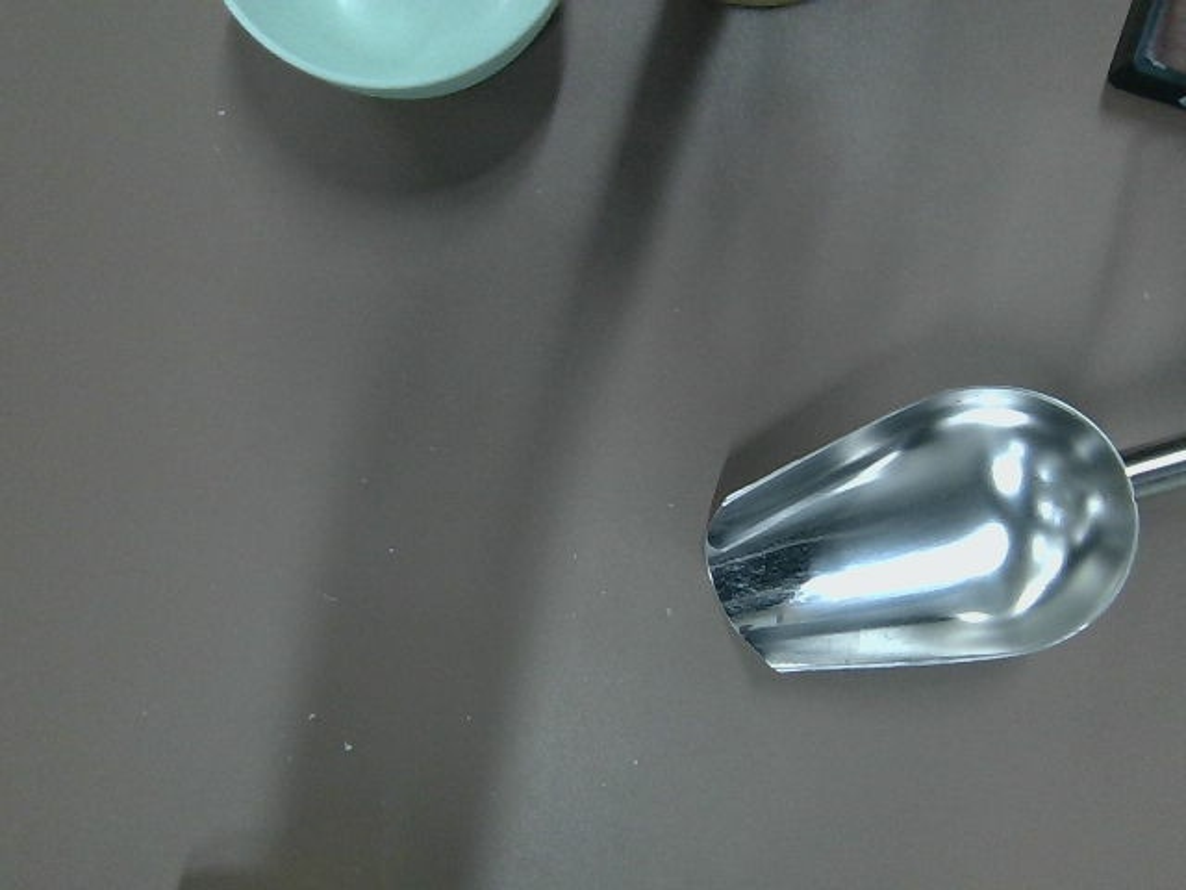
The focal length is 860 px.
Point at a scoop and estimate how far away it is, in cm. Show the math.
Pixel: (960, 529)
Opposite edges: (707, 544), (1136, 512)
Size in the image = √((1136 - 707)² + (544 - 512)²) = 430 px
Physical size ≈ 15.0 cm
Distance from the camera = focal length × physical size / size in the image = 860 × 15.0 / 430 = 30.0 cm
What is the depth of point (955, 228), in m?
0.336
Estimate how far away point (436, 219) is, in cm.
34.4
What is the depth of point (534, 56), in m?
0.340
